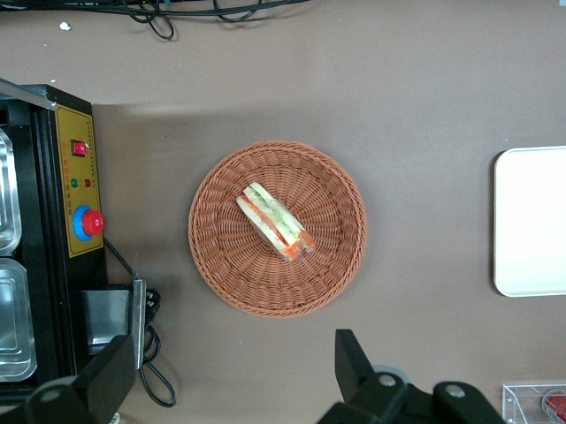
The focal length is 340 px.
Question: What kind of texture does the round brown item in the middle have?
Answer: It has a woven, wicker-like texture.

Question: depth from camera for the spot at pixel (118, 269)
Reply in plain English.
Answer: About 62.9 centimeters from the camera.

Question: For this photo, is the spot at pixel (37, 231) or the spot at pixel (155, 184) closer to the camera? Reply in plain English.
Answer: It's the spot at pixel (37, 231).

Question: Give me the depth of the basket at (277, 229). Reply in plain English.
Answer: Approximately 50.8 centimeters.

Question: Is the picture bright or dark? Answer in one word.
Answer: Bright

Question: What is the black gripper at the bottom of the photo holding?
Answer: Nothing

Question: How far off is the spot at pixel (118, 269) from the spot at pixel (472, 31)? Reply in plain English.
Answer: Looks like 75.5 centimeters.

